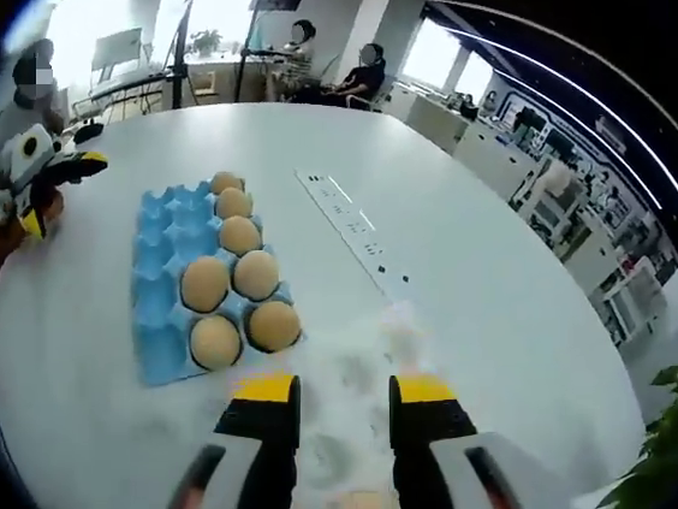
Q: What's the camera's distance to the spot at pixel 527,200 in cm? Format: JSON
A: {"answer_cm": 153.2}
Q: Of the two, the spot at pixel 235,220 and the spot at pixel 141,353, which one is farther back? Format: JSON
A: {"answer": "spot at pixel 235,220"}
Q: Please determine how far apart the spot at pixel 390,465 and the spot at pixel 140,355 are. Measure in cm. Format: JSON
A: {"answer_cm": 20.7}
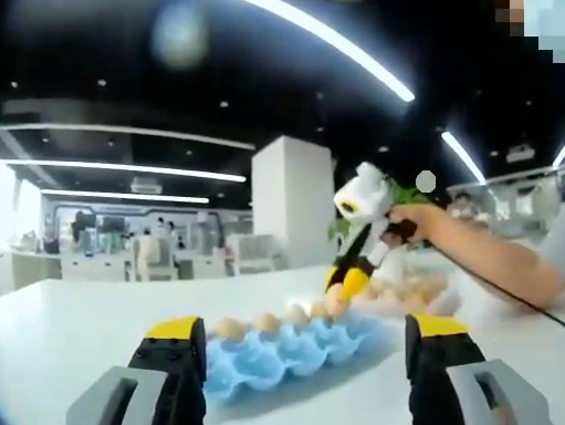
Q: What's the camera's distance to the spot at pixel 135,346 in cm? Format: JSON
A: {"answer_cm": 25.4}
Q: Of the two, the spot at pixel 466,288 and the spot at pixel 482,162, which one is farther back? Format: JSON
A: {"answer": "spot at pixel 482,162"}
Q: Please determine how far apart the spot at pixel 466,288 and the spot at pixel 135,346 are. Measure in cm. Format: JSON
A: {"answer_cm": 68.3}
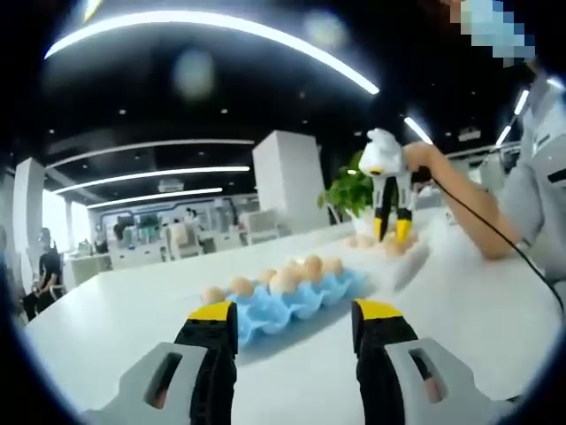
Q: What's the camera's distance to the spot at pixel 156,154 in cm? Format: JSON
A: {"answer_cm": 317.4}
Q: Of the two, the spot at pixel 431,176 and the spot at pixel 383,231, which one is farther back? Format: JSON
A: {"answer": "spot at pixel 383,231"}
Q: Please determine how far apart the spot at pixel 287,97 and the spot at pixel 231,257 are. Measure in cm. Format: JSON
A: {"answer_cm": 292.0}
